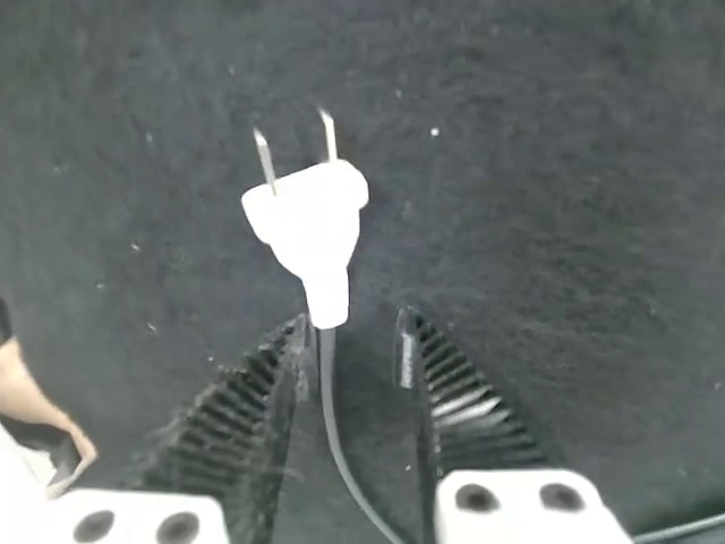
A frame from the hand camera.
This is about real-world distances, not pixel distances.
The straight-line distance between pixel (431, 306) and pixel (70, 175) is 9 cm.
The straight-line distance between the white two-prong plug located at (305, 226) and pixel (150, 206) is 4 cm.
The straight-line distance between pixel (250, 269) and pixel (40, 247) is 5 cm.
